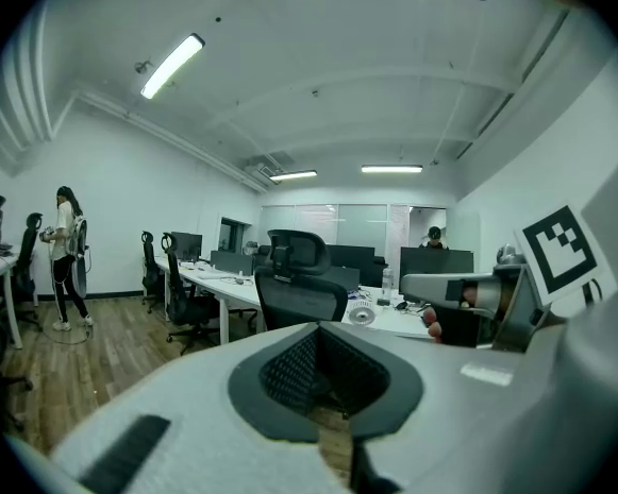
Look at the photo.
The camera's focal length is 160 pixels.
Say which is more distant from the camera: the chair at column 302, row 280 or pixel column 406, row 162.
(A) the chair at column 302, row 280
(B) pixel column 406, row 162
(B) pixel column 406, row 162
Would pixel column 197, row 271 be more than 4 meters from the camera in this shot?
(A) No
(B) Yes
(A) No
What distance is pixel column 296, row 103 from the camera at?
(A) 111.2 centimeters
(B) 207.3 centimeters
(B) 207.3 centimeters
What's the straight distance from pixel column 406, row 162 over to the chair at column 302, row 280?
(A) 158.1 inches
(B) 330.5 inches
(A) 158.1 inches
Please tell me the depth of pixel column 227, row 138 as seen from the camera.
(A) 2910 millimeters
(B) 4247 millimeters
(A) 2910 millimeters
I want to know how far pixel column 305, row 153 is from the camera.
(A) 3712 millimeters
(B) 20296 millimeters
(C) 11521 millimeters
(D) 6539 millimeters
(A) 3712 millimeters
